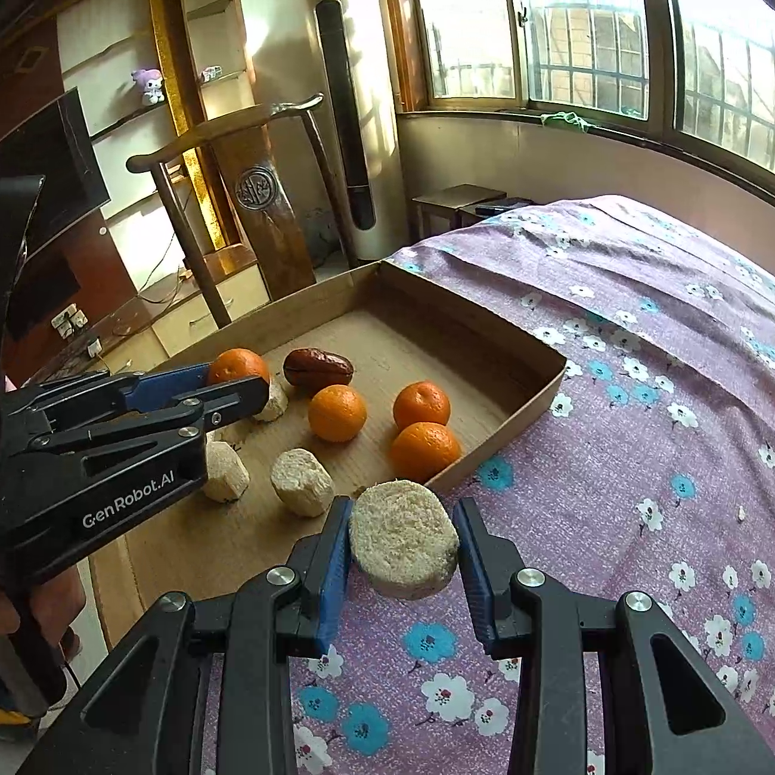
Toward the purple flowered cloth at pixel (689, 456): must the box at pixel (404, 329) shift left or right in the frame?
Right.

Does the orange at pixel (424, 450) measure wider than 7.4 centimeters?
No.

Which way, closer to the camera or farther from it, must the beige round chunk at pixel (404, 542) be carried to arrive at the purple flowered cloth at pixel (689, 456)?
Farther.

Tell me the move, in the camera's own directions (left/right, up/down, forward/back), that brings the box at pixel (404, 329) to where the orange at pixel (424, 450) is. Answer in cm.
Right 0.9 centimeters, down 8.9 centimeters and back 11.9 centimeters.

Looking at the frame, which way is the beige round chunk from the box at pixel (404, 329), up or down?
Down.

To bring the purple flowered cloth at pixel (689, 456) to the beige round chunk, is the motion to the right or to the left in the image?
Left.

